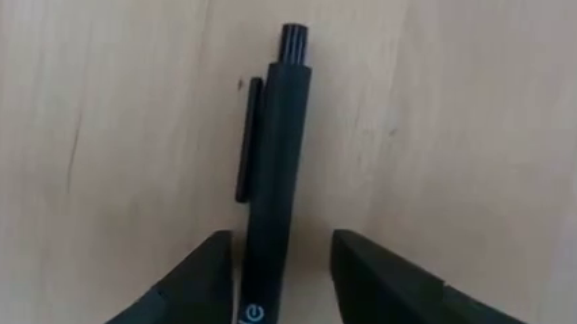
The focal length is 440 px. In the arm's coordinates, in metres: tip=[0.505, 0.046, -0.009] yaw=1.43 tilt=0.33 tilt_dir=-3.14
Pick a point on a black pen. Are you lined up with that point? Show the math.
Black pen: at (271, 164)
Where the gripper would land: (289, 250)
Offset right in the picture ~ -0.004 m
Offset up in the picture ~ 0.022 m
Picture right, in the arm's axes = (cos(yaw), sin(yaw)) = (cos(1.43), sin(1.43)) = (0.140, 0.990)
Picture up, in the arm's axes = (-sin(yaw), cos(yaw)) = (-0.990, 0.140)
Move = offset right * picture right + offset up * picture up = -0.004 * (0.140, 0.990) + 0.022 * (-0.990, 0.140) = (-0.022, -0.001) m
Goal = tip + move = (0.505, 0.046) + (-0.022, -0.001) = (0.483, 0.045) m
Length of the move = sqrt((-0.022)**2 + (-0.001)**2) = 0.022 m
Lined up (within 0.02 m)? 0.022 >= 0.02, so no
